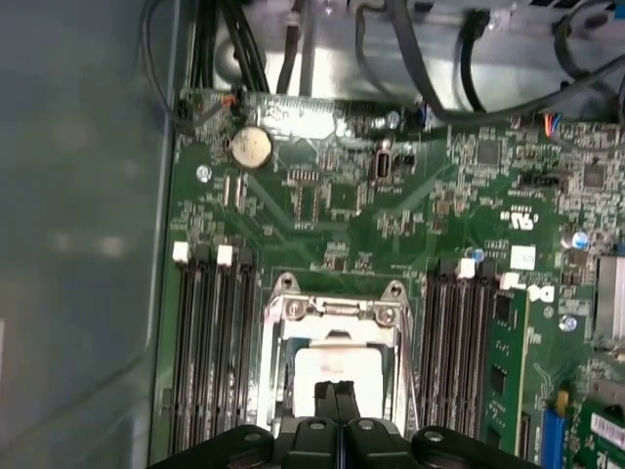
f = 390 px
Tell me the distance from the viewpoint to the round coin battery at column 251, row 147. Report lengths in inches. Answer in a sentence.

Seen from the camera, the round coin battery at column 251, row 147 lies at a depth of 7.5 in.

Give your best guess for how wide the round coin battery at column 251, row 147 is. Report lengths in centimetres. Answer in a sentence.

To grasp the round coin battery at column 251, row 147, the gripper must open about 2.0 cm.

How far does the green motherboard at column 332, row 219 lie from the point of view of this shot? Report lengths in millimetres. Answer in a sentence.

Along the camera's viewing axis, the green motherboard at column 332, row 219 is 198 mm out.

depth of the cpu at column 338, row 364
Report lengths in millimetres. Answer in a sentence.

The distance between the lens and the cpu at column 338, row 364 is 188 mm.

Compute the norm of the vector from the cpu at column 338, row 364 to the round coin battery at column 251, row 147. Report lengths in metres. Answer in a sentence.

distance from the cpu at column 338, row 364 to the round coin battery at column 251, row 147 is roughly 0.115 m

